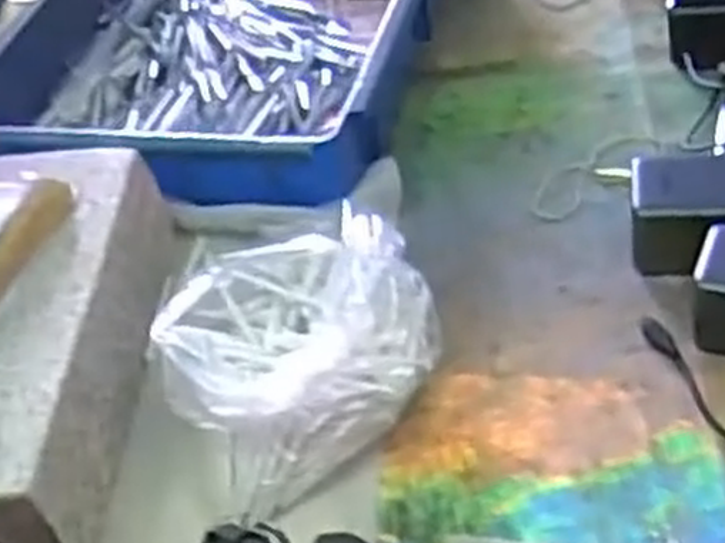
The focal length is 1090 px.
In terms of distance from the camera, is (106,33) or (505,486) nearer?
(505,486)

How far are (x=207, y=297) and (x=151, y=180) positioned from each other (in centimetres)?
11.8

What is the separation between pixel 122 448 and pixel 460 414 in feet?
0.606

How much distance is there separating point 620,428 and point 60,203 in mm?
336

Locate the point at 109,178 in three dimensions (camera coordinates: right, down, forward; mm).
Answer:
(-149, -55, 664)

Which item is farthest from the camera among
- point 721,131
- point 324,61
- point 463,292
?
point 324,61

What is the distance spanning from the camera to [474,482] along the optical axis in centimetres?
56.2

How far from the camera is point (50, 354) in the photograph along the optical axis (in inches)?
22.32

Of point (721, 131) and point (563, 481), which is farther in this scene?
point (721, 131)

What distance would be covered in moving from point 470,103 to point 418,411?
28.1cm

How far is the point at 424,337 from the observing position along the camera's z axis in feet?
1.925

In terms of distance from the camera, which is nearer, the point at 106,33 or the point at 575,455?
the point at 575,455

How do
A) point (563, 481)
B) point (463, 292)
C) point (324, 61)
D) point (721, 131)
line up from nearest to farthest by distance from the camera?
point (563, 481), point (463, 292), point (721, 131), point (324, 61)

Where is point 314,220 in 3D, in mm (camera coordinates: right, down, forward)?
(-29, -32, 672)

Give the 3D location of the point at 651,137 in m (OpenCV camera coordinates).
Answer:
(0.198, -0.092, 0.727)

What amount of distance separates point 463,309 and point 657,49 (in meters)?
0.300

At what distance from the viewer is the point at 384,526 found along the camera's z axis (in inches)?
21.55

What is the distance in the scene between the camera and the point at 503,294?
2.130 feet

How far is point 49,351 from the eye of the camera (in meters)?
0.568

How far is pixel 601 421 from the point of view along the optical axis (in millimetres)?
573

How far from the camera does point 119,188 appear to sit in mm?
656

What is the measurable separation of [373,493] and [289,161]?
0.216 meters

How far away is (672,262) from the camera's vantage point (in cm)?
62.7
